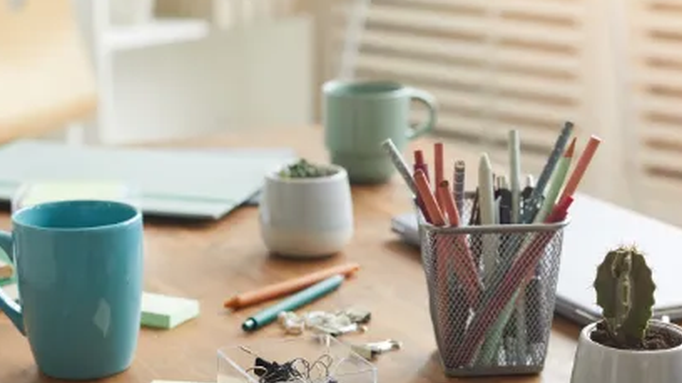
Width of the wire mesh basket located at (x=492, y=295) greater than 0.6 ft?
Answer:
no
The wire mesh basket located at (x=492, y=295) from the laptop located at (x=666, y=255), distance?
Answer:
0.8 ft
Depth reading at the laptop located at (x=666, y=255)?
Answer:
5.2 ft
